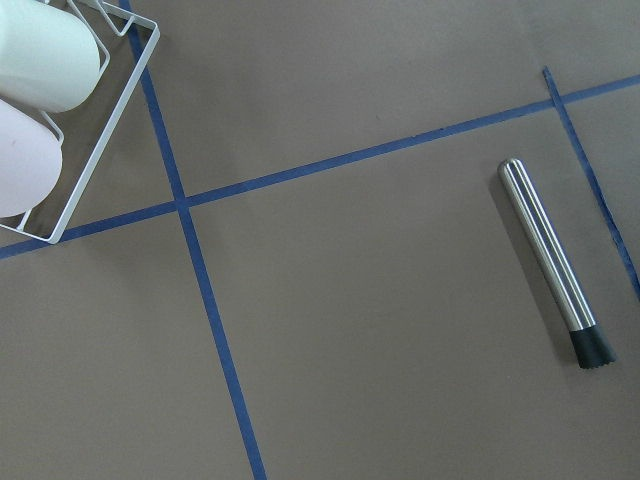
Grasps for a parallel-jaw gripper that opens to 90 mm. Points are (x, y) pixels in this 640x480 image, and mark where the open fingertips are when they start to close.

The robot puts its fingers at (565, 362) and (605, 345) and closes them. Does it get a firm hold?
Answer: No

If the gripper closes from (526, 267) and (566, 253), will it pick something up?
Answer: Yes

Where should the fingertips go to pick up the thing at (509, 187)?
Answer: [[526, 299], [574, 241]]

